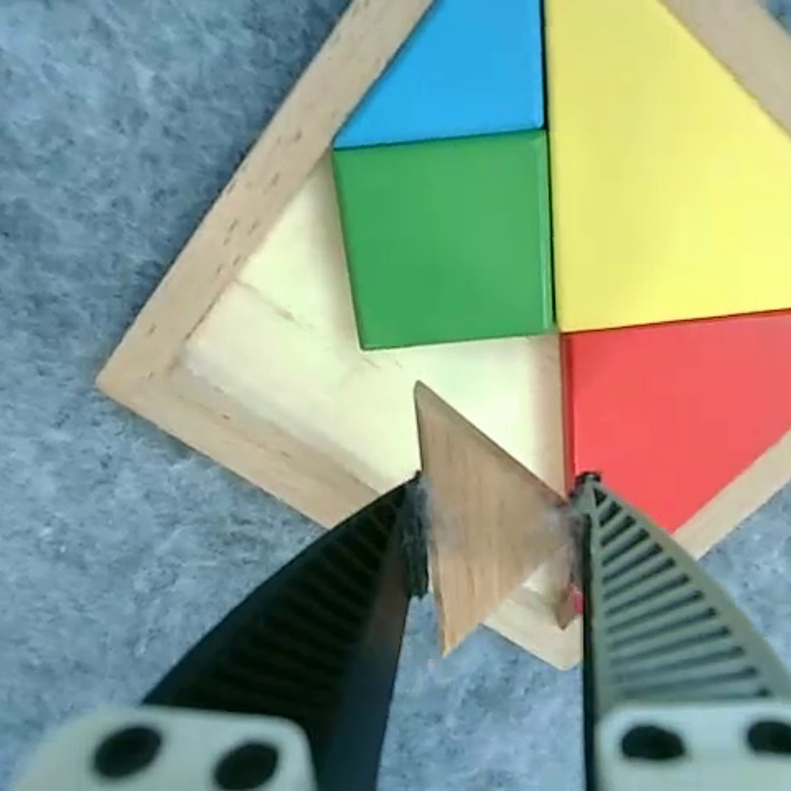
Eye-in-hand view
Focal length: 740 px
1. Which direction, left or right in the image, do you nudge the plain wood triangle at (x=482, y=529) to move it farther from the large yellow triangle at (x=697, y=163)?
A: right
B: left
B
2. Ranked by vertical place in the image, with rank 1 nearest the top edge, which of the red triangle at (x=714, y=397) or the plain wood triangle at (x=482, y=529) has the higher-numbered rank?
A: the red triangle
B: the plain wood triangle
B
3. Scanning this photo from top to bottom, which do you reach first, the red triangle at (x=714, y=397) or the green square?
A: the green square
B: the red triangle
A
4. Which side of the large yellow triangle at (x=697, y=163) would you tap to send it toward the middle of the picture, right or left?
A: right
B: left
A
